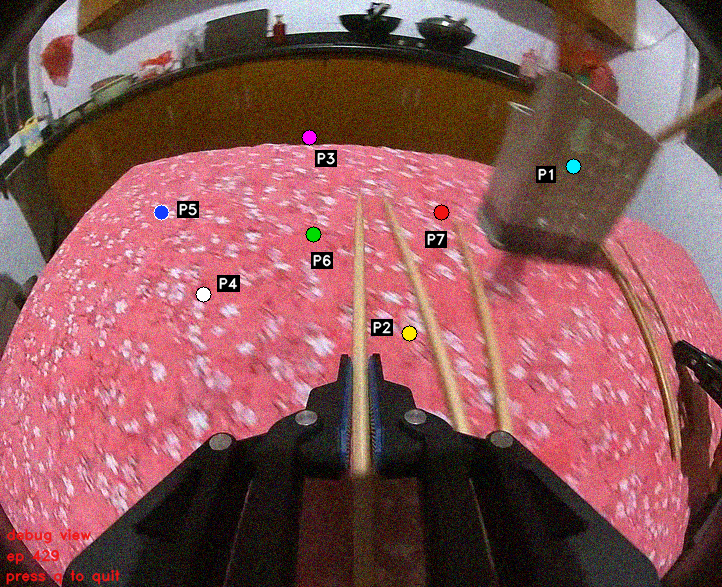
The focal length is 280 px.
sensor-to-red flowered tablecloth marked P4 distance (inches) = 6.0
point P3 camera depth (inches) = 45.7
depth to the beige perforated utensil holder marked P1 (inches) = 5.3
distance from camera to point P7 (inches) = 8.7
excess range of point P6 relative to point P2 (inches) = 1.8
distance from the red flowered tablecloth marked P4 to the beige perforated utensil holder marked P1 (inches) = 10.2
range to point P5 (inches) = 8.1
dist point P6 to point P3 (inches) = 47.7
